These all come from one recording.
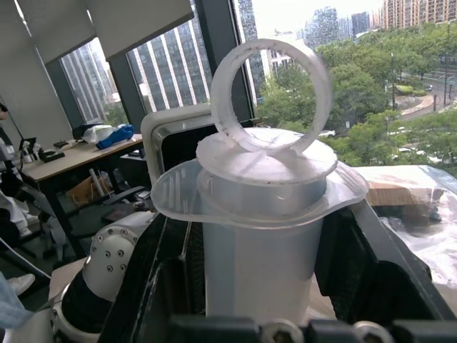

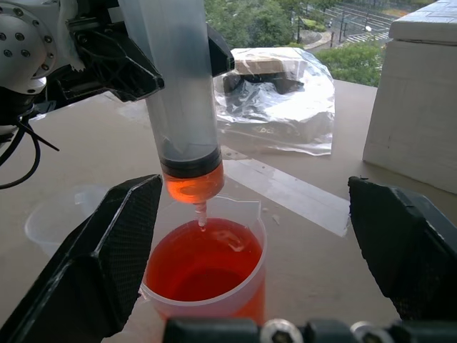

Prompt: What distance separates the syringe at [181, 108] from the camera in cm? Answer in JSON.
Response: {"result_cm": 14.9}

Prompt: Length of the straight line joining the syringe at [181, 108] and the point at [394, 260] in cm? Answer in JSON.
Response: {"result_cm": 11.5}

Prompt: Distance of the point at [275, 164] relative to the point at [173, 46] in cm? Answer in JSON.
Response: {"result_cm": 28.0}

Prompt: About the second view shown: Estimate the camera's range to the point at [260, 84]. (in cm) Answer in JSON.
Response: {"result_cm": 53.8}

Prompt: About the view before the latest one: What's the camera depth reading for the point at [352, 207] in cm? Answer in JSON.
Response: {"result_cm": 7.2}

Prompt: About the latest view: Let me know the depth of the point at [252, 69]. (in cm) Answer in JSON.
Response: {"result_cm": 55.0}

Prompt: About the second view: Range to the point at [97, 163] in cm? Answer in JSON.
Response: {"result_cm": 42.4}

